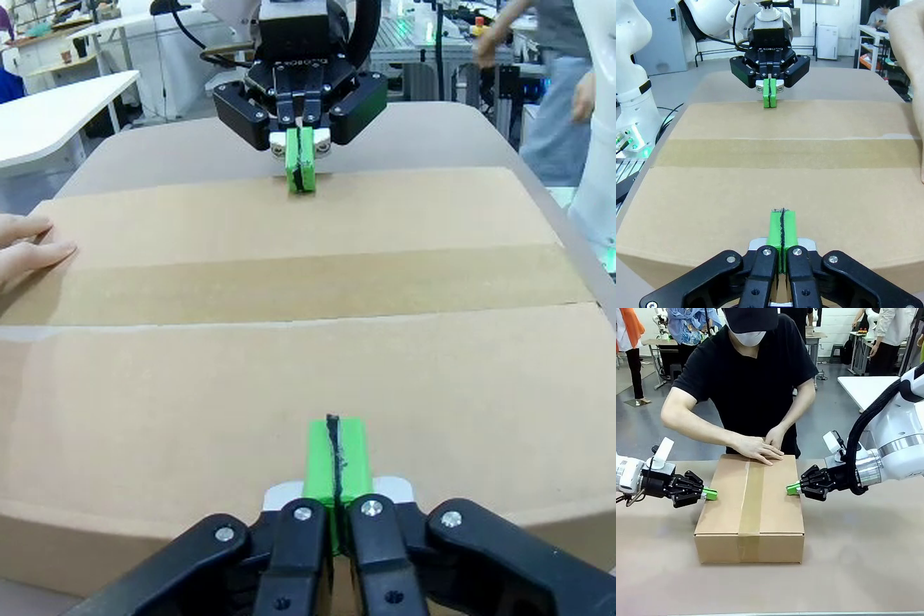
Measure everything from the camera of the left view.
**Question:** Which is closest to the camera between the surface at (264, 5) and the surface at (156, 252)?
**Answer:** surface at (156, 252)

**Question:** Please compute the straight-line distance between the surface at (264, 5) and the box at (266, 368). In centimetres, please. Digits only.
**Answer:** 28.9

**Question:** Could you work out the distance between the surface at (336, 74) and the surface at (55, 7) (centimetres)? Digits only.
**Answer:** 478.2

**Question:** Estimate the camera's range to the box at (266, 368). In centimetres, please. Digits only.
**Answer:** 19.7

